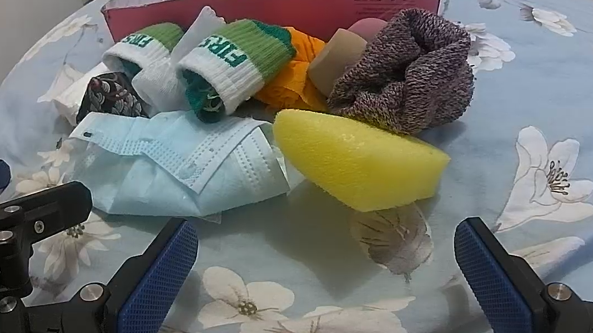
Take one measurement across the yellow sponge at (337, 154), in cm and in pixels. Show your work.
True size ≈ 7.9 cm
Edge pixels: (272, 129), (435, 193)
Size in pixels = sqrt((435 - 272)^2 + (193 - 129)^2) = 175 px
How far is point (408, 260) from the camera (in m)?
0.142
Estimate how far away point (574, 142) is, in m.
0.178
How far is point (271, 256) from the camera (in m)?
0.142
